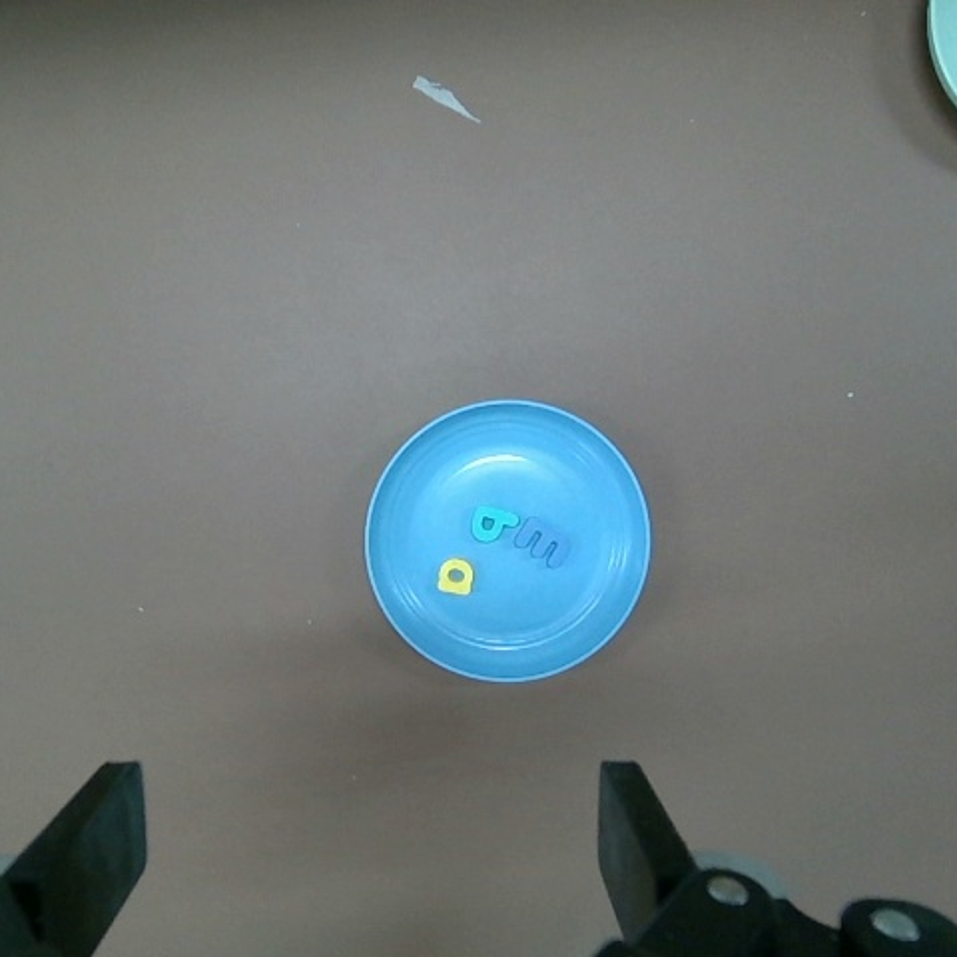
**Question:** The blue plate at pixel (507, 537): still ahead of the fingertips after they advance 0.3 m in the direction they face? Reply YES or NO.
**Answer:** YES

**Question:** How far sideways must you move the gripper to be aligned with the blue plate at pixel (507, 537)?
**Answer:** right by 7.0 cm

